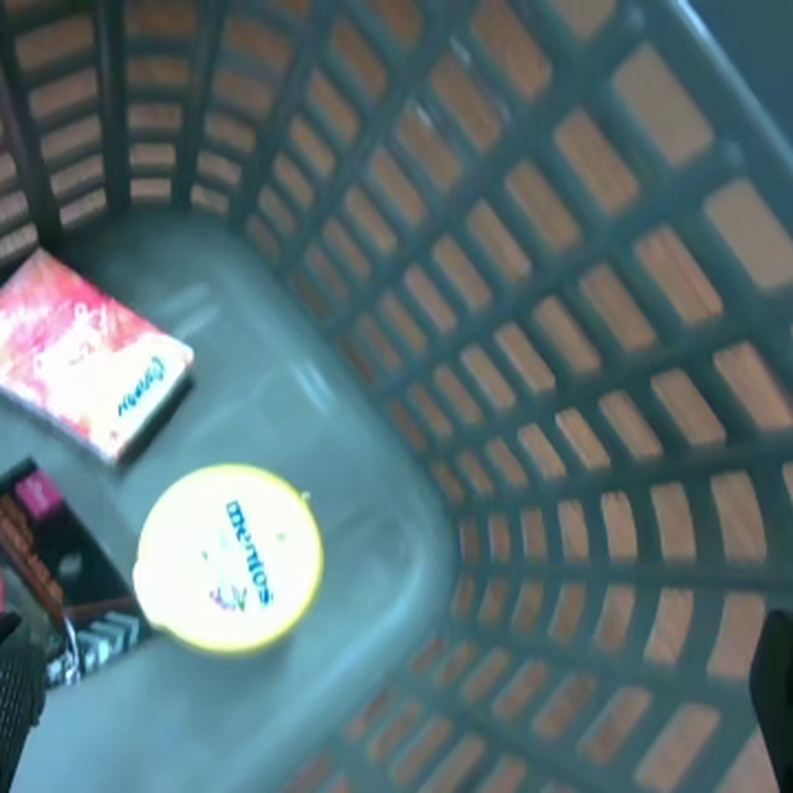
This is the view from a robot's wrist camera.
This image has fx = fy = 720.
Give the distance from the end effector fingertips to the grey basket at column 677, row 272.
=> roughly 12.3 centimetres
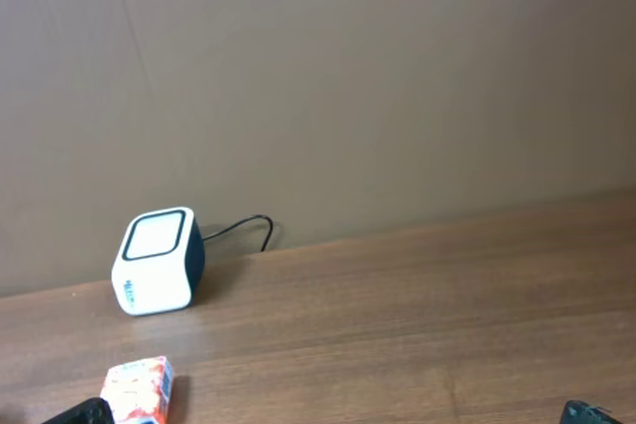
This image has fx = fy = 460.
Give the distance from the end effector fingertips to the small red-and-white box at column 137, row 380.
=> roughly 33.7 centimetres
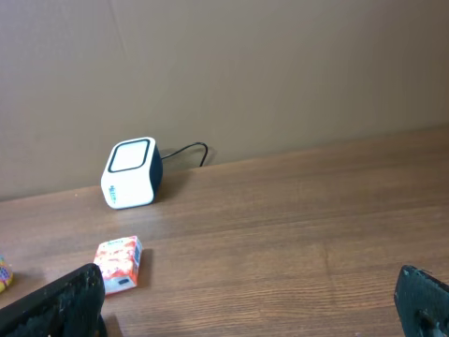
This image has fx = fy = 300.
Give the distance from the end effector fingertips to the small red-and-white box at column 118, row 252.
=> roughly 33.7 centimetres
